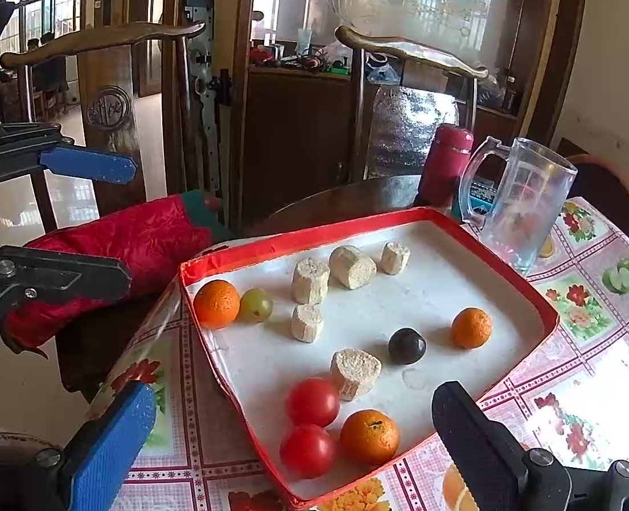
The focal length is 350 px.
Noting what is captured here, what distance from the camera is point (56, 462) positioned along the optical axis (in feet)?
0.178

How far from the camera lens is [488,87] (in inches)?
49.40

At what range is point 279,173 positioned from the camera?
1.323 m

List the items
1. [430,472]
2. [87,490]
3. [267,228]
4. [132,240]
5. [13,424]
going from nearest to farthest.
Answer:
1. [87,490]
2. [430,472]
3. [267,228]
4. [132,240]
5. [13,424]

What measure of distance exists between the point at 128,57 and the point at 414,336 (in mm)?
752

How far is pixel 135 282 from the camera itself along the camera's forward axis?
0.604 metres

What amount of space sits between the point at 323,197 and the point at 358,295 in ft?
0.822

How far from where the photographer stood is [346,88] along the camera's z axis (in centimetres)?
113.4

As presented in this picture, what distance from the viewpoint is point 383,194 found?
0.562 meters

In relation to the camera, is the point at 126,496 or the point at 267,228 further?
the point at 267,228

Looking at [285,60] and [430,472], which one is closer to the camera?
[430,472]

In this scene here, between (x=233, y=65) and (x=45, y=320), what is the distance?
97.7cm

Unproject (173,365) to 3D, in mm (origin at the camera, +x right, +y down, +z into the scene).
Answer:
(-99, 77, 223)

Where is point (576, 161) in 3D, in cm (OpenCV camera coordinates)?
(139.2, -52.7, 142.4)

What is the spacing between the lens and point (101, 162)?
167 millimetres

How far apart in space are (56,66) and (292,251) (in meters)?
4.000

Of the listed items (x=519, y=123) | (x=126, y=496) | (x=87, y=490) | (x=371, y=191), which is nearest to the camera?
(x=87, y=490)

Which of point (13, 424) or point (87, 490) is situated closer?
point (87, 490)

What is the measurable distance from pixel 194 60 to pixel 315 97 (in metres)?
0.440

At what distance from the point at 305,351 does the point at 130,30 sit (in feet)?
2.380

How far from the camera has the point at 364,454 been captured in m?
0.169

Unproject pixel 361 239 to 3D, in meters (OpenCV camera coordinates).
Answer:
(0.049, -0.017, 0.366)

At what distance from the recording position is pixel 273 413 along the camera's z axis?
8.07 inches
